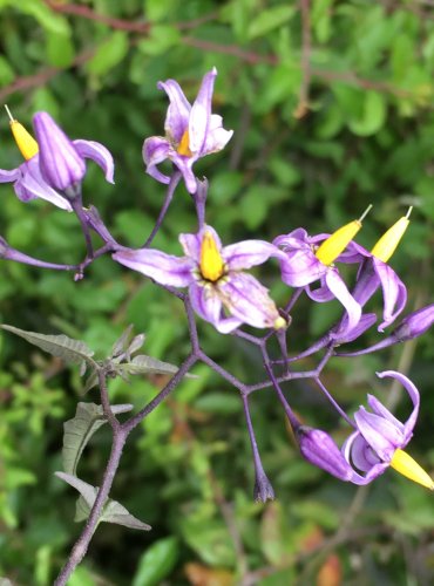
Q1. Let me know whether the yellow stamen cone near (339, 240) is farther from the camera than 90 mm.
A1. Yes.

Q2. what's the real distance the yellow stamen cone near (339, 240) to the green leaf near (108, 508)
[millimeters]
A2. About 36 mm.

Q3. how far is it the reflexed petal near (201, 114) to the nightshade flower near (214, 278)
[millimeters]
A3. About 19 mm.

Q4. How far is the purple stem near (164, 206) from me, looking through this camera, in millimeters?
A4. About 152 mm.

Q5. What's the distance from my viewpoint to the nightshade flower near (214, 278), in millimeters?
A5. About 142 mm.

Q6. What's the straight distance from the purple stem near (164, 206) over to the spot at pixel (176, 276), in millimeters?
A6. About 13 mm.

Q7. What is the distance between the camera and the flower bud near (58, 157), in millimeters?
A7. About 141 mm.

Q8. Give me the direct distance from the spot at pixel (41, 128) to the flower bud near (58, 157). [millimeters]
A8. About 4 mm.

